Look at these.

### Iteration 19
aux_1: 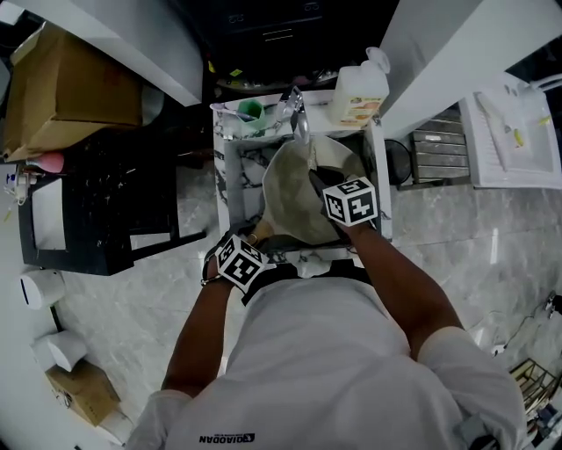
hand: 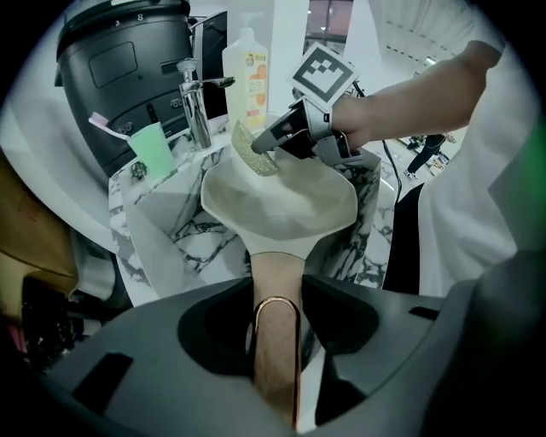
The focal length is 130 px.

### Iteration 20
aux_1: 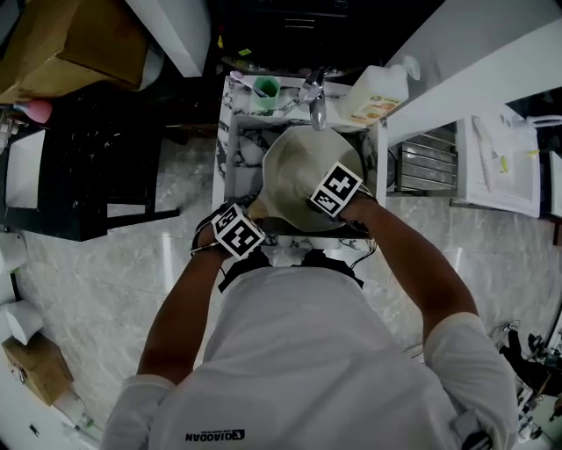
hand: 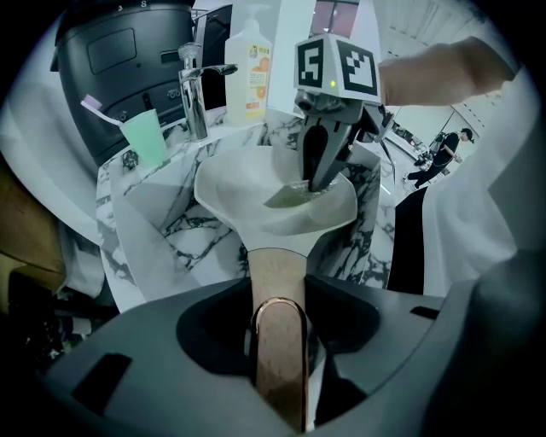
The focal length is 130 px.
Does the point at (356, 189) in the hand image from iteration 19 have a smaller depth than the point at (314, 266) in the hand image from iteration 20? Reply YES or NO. NO
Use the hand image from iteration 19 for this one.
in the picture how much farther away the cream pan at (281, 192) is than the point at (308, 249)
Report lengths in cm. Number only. 22.1
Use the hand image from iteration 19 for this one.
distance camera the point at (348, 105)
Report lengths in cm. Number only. 12.1
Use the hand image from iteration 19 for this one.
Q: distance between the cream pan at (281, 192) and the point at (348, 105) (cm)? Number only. 26.1
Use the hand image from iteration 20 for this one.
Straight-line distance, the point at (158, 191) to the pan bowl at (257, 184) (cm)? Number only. 23.3
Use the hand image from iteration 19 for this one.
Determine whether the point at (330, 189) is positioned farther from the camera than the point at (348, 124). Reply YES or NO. YES
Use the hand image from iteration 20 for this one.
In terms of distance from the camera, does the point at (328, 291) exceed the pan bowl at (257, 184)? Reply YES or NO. NO
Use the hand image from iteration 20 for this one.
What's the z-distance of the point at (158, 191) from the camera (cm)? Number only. 20.2
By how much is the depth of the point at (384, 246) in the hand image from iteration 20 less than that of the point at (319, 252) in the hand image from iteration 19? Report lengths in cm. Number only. 15.9
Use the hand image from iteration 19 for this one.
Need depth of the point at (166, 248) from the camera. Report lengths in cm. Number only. 24.9
